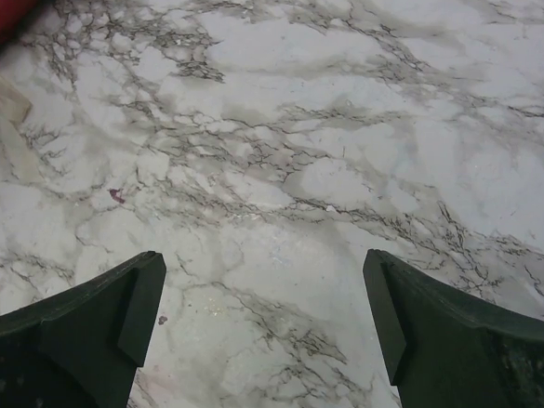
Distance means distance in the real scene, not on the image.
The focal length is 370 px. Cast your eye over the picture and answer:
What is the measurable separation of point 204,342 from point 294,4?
1.225 ft

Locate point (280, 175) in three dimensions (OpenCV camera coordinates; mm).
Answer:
(8, -28, 355)

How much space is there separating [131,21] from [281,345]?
1.433ft

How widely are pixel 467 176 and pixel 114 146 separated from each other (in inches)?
14.42

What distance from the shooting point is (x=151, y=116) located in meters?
0.42

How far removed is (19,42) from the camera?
520 millimetres

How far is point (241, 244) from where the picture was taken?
343 mm

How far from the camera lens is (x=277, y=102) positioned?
1.250 ft

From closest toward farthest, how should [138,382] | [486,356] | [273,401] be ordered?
[486,356] < [273,401] < [138,382]

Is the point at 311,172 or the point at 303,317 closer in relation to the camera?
the point at 303,317

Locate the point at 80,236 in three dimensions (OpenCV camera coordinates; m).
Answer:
(-0.206, 0.035, 0.392)

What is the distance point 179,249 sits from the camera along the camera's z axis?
358 millimetres

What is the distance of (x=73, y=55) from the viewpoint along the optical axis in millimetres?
483

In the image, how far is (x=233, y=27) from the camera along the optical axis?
428 millimetres

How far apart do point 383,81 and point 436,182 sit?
0.380 ft

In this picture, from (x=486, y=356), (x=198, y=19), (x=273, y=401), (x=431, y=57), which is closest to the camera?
(x=486, y=356)

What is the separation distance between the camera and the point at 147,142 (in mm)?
408

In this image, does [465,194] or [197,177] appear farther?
[197,177]

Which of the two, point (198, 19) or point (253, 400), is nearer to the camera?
point (253, 400)

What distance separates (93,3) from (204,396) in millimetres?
519

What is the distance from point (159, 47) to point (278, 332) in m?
0.36

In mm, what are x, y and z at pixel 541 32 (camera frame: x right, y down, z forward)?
(249, -158, 333)

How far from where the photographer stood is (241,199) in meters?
0.36
